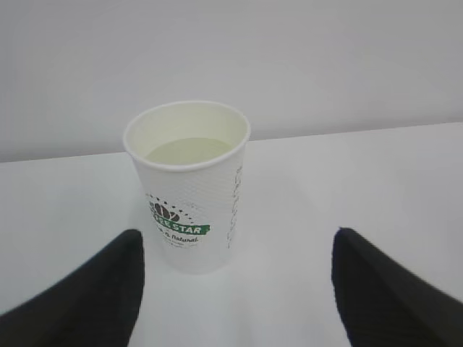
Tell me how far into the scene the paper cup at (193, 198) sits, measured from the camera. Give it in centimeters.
Around 21.8 centimeters
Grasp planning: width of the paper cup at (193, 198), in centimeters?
Around 6.9 centimeters
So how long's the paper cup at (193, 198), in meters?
Around 0.128 meters
